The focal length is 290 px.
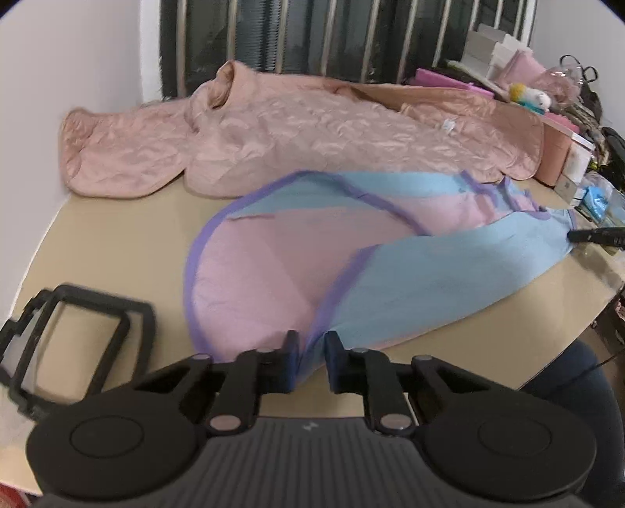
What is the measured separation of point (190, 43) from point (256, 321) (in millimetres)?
796

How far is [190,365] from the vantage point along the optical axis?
85 millimetres

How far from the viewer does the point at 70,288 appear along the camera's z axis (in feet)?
0.54

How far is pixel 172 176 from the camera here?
0.30 metres

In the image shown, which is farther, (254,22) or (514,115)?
(254,22)

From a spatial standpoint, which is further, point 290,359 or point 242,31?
point 242,31

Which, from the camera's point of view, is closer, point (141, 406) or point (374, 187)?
point (141, 406)

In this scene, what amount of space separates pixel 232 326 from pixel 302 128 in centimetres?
38.5

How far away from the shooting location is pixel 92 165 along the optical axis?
1.000ft

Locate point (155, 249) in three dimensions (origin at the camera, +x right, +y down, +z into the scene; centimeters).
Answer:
(-13.5, -1.5, 22.9)

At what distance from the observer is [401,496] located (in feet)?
0.12

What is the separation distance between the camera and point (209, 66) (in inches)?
24.70

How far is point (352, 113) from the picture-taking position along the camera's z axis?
1.884 feet

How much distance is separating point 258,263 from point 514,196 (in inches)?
14.75

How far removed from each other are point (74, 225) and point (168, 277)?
0.544 ft

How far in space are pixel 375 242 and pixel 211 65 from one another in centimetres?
72.3

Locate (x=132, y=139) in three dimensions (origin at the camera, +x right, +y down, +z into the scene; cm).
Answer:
(-29.6, -21.0, 38.7)

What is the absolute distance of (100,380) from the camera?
0.13 m

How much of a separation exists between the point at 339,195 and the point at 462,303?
166 mm

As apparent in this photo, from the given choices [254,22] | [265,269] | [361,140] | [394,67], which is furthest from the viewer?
[394,67]

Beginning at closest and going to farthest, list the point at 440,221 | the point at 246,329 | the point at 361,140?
1. the point at 246,329
2. the point at 440,221
3. the point at 361,140

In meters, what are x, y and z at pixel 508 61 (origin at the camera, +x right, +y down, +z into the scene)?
(0.613, -0.637, 0.585)

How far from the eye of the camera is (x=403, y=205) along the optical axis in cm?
30.6
